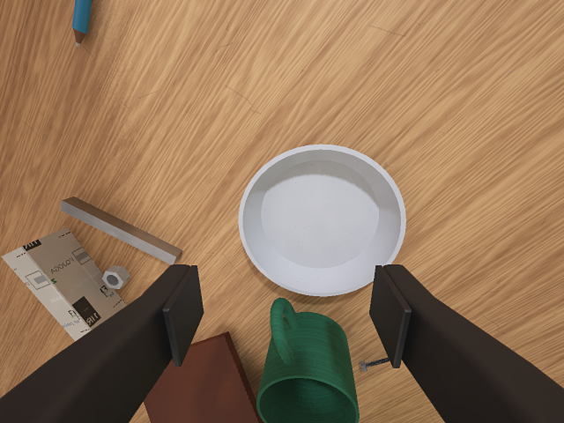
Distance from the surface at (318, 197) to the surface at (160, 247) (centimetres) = 14.4
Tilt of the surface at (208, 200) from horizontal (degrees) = 0
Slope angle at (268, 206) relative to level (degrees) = 0
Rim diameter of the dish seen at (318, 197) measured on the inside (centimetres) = 11.2
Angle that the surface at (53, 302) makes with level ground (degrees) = 0
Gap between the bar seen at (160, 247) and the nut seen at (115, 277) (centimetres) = 3.9
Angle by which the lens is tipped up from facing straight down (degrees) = 22
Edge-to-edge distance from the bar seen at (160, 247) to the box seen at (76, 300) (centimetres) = 2.4
